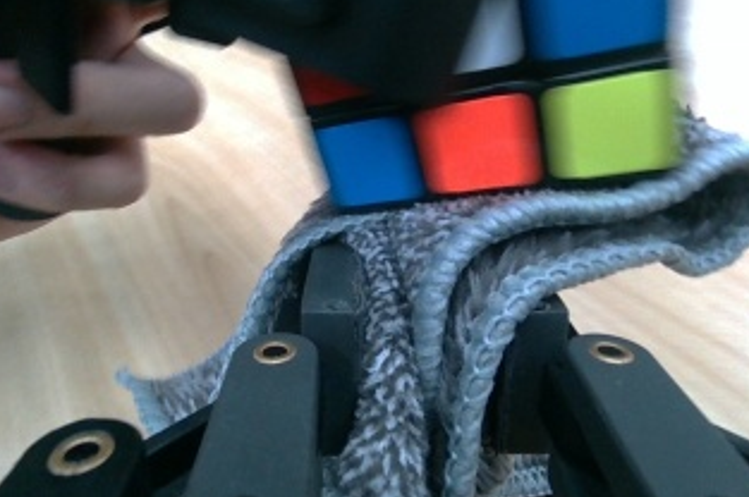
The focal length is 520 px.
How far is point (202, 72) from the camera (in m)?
0.363
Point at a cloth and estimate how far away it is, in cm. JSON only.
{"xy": [534, 252], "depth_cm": 7.4}
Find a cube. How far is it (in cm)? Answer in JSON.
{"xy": [486, 132], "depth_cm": 7.8}
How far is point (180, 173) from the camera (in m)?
0.286
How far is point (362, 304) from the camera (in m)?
0.078
